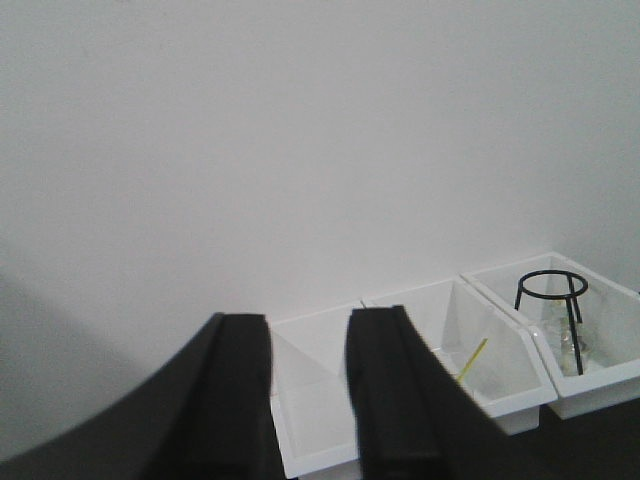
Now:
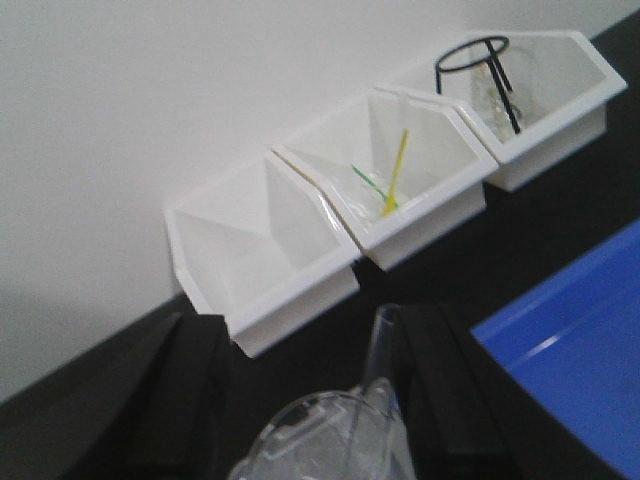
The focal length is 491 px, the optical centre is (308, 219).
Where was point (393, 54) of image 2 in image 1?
[483, 253]
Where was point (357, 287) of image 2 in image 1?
hidden
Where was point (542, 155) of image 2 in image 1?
[597, 394]
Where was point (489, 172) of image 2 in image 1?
[548, 401]
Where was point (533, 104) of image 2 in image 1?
[597, 337]
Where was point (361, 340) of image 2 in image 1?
out of view
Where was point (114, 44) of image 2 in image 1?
[269, 193]
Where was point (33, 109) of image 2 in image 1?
[192, 224]
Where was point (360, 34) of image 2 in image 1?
[460, 231]
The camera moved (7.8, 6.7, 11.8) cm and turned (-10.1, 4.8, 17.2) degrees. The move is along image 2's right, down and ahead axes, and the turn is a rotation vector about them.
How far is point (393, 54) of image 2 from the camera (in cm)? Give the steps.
Same point in image 1: (483, 253)
Lens distortion: small
With the camera's turn undone = (483, 253) rotated by (10.1, -4.8, -17.2) degrees = (430, 121)
Parallax in y = 121 - 54 = 67 px
Pixels from centre = 121 - 219 = -98 px
Depth = (focal length × move down - pixels from centre × move ahead) / parallax = (491 × 6.7 - (-98) × 11.8) / 67 = (3289.7 - (-1156.4)) / 67 = 4446.1 / 67 = 66.4 cm
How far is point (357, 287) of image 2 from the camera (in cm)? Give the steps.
Same point in image 1: hidden, so can't triangulate
Depth ≈ 51.1 cm
